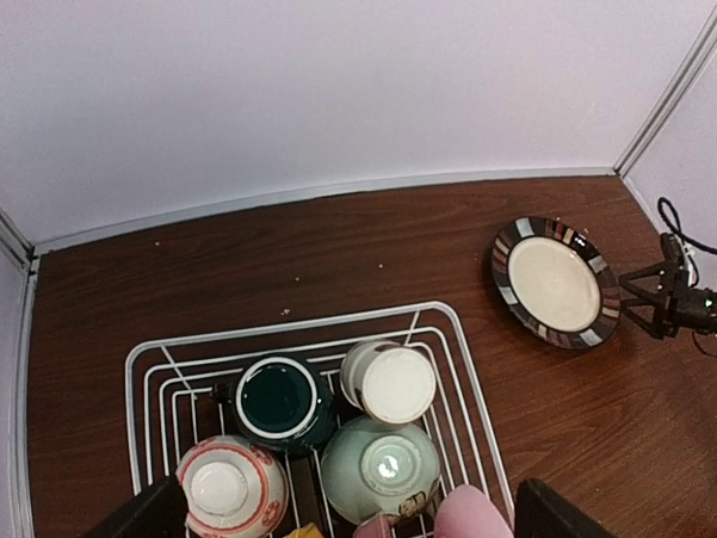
(1) are the fingers sitting to the left of the dark green cup at (x=279, y=401)?
Solution: No
(2) Which way along the image's horizontal axis does the white-red bowl at (x=228, y=489) need to go to meet the pale green bowl at (x=381, y=468)? Reply with left or right.
Solution: Right
(3) With a forward move of 330 mm, do the fingertips end up short of where they'd be level with the white-red bowl at (x=228, y=489)?
Solution: No
(4) To get the beige cup at (x=390, y=382) over to the dark green cup at (x=279, y=401), would it have to go right or left in the image?
Solution: Left
(5) Toward the white-red bowl at (x=228, y=489), does the dark green cup at (x=279, y=401) need to move up or down in the image?
Solution: Down
(6) If the gripper moves 100 mm forward, will its fingertips undershoot the dark green cup at (x=279, y=401)?
Solution: Yes
(7) Up or down: where is the pale green bowl at (x=381, y=468) in the image relative to the beige cup at (x=390, y=382)?
Solution: Down
